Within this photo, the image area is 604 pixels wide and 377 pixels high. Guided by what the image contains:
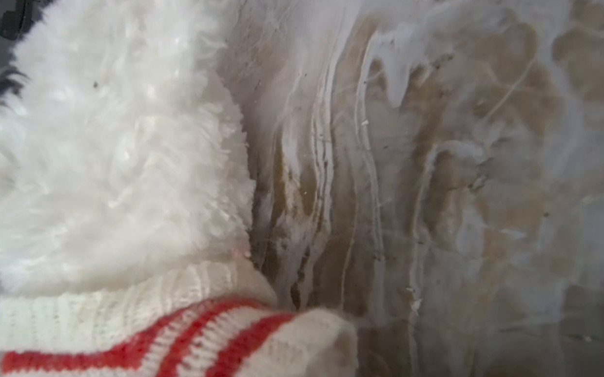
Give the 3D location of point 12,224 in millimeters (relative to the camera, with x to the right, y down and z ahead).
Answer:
(-91, 11, 93)

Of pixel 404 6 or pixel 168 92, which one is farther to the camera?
pixel 404 6

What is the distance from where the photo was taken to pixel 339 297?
0.13m

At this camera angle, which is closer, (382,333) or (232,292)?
(232,292)

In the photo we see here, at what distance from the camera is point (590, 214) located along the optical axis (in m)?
0.10

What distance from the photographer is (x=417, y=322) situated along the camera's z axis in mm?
112

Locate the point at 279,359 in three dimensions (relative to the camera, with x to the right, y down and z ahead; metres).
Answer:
(-0.005, 0.035, 0.068)

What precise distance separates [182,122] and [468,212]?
9.5 cm

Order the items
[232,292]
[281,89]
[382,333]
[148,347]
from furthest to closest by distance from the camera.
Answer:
[281,89] > [382,333] > [232,292] > [148,347]

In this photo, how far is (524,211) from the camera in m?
0.10

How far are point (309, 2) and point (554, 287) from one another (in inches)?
5.41

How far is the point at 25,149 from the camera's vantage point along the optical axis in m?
0.10

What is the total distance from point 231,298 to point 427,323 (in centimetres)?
6.5

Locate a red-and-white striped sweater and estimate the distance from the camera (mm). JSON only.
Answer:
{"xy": [117, 369], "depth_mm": 78}

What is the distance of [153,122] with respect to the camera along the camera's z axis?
0.10 m

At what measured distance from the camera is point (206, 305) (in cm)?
8.5

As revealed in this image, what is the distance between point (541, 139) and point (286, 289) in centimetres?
9.9

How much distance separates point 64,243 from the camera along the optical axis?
93mm
